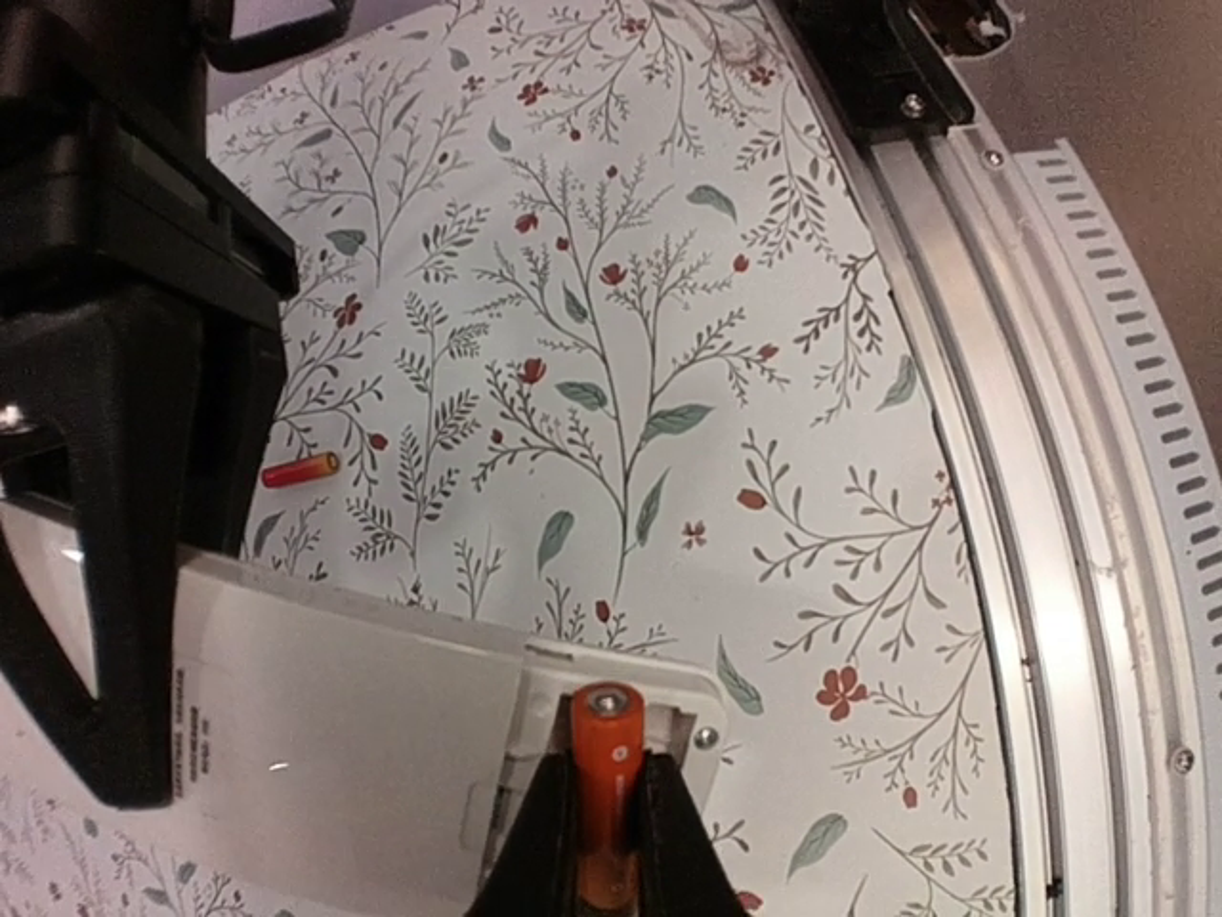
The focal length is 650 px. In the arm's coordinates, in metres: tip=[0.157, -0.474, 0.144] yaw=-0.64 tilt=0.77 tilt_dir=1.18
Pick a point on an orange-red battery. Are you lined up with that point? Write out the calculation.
Orange-red battery: pixel (604, 746)
Going straight down, the gripper lands at: (607, 786)
Offset right in the picture ≈ 0.003 m
Offset up in the picture ≈ 0.008 m
Picture right, in the arm's axes = (cos(yaw), sin(yaw)) = (cos(-0.64), sin(-0.64)) = (0.802, -0.597)
Picture up, in the arm's axes = (-sin(yaw), cos(yaw)) = (0.597, 0.802)
Move = offset right × picture right + offset up × picture up = 0.003 × (0.802, -0.597) + 0.008 × (0.597, 0.802) = (0.007, 0.005) m
Target = tip + move = (0.157, -0.474) + (0.007, 0.005) = (0.164, -0.469) m
Distance to move = √(0.007² + 0.005²) = 0.009 m
Lined up (within 0.02 m)? 0.009 < 0.02, so yes
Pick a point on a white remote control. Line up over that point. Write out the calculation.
White remote control: pixel (325, 746)
Going straight down, the gripper lands at: (607, 786)
Offset right in the picture ≈ -0.039 m
Offset up in the picture ≈ 0.005 m
Picture right, in the arm's axes = (cos(yaw), sin(yaw)) = (cos(-0.64), sin(-0.64)) = (0.802, -0.597)
Picture up, in the arm's axes = (-sin(yaw), cos(yaw)) = (0.597, 0.802)
Move = offset right × picture right + offset up × picture up = -0.039 × (0.802, -0.597) + 0.005 × (0.597, 0.802) = (-0.028, 0.027) m
Target = tip + move = (0.157, -0.474) + (-0.028, 0.027) = (0.129, -0.447) m
Distance to move = √((-0.028)² + 0.027²) = 0.039 m
Lined up before the move (within 0.02 m)? 0.039 ≥ 0.02, so no
